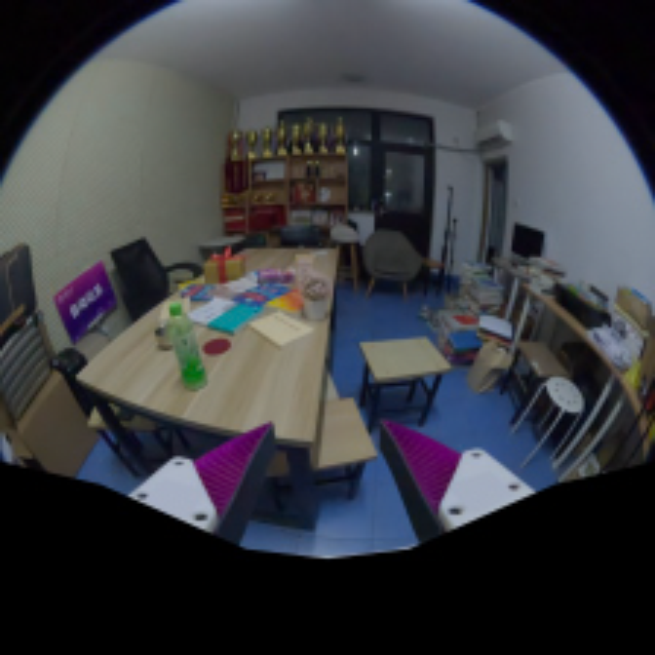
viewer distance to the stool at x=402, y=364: 45.4 inches
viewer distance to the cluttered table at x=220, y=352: 27.4 inches
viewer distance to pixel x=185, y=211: 93.5 inches
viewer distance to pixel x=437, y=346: 85.6 inches
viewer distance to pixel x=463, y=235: 133.2 inches
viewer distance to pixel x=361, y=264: 148.2 inches
